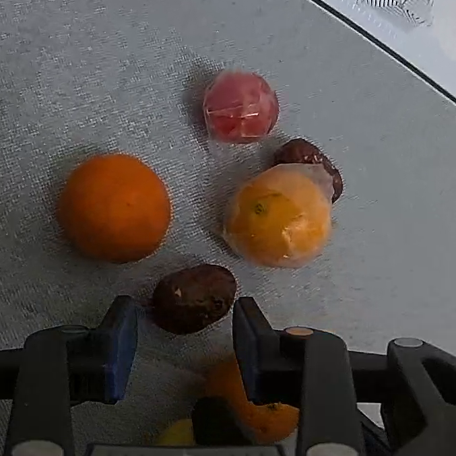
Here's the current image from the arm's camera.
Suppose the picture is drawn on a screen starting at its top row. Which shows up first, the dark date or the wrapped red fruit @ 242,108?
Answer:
the wrapped red fruit
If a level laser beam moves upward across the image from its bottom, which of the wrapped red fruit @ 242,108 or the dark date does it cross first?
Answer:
the dark date
